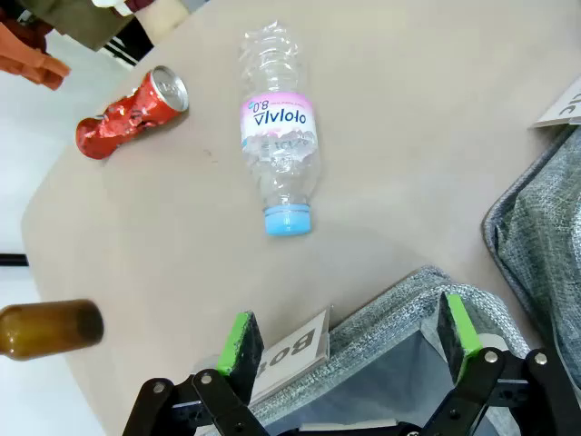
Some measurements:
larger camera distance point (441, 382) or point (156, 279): point (156, 279)
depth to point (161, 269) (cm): 29.0
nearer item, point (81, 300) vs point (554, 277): point (554, 277)
